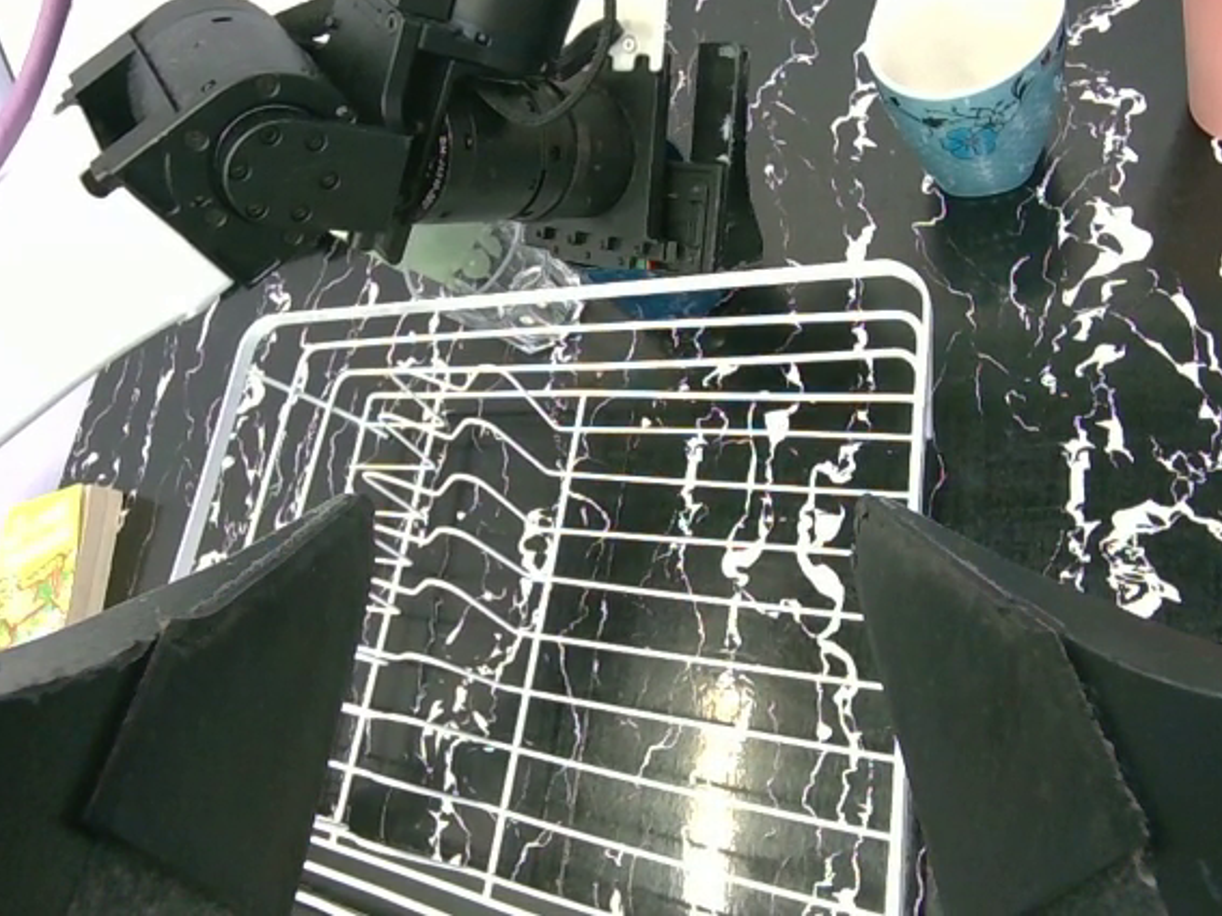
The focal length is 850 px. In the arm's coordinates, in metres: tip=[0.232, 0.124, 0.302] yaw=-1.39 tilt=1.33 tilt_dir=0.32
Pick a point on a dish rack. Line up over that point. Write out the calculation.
Dish rack: at (630, 595)
Where the gripper would land: (917, 678)
Gap right in the image ≈ -0.144 m
Gap up in the image ≈ 0.053 m
Image right, in the arm's axes = (cos(yaw), sin(yaw)) = (cos(-1.39), sin(-1.39)) = (0.180, -0.984)
Image up, in the arm's axes = (-sin(yaw), cos(yaw)) = (0.984, 0.180)
Move = gap right × image right + gap up × image up = -0.144 × (0.180, -0.984) + 0.053 × (0.984, 0.180) = (0.026, 0.151) m
Goal = tip + move = (0.232, 0.124) + (0.026, 0.151) = (0.258, 0.275) m
Length of the move = √(0.026² + 0.151²) = 0.153 m
Lined up to begin with (within 0.02 m)? 0.153 ≥ 0.02, so no
